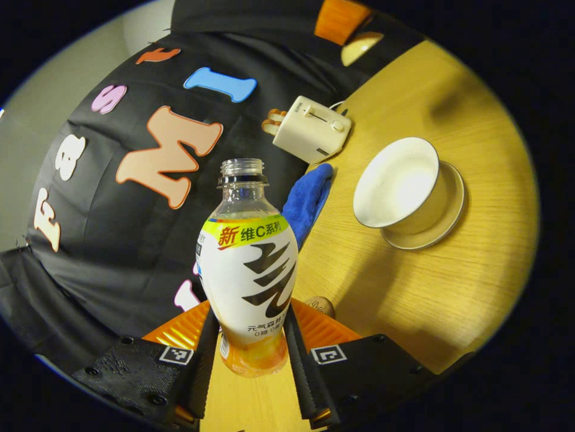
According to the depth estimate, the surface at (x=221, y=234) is 8 cm from the camera.
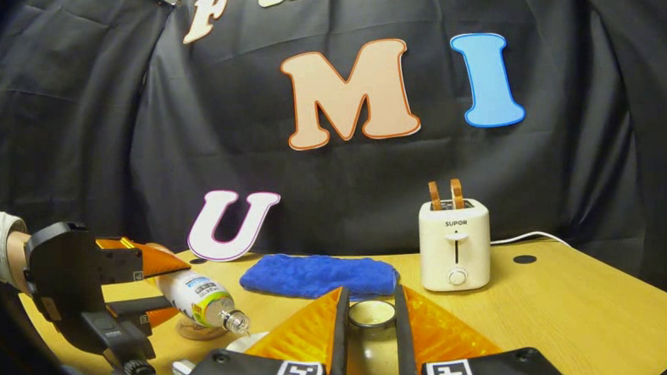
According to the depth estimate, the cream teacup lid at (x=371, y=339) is 11 cm from the camera.
